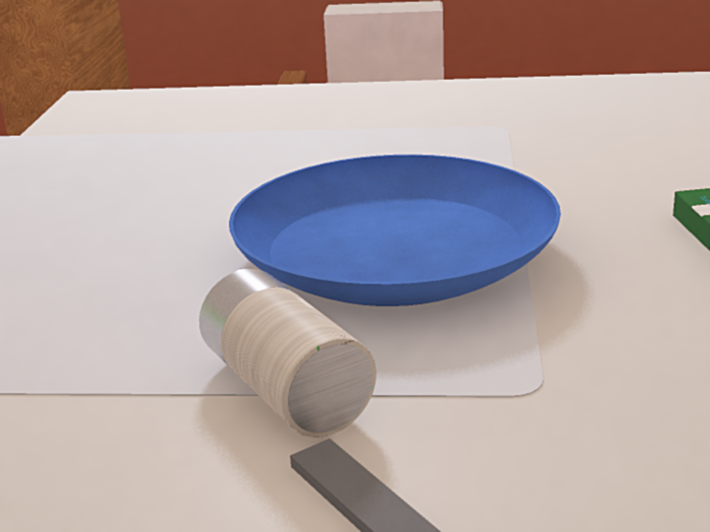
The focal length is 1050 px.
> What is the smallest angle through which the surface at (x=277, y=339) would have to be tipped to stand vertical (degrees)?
56
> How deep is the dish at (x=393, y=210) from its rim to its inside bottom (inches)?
0.6
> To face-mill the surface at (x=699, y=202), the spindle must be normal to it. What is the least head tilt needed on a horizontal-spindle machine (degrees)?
90
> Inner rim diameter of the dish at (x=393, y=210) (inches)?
5.2
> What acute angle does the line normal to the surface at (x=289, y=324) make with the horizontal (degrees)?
77
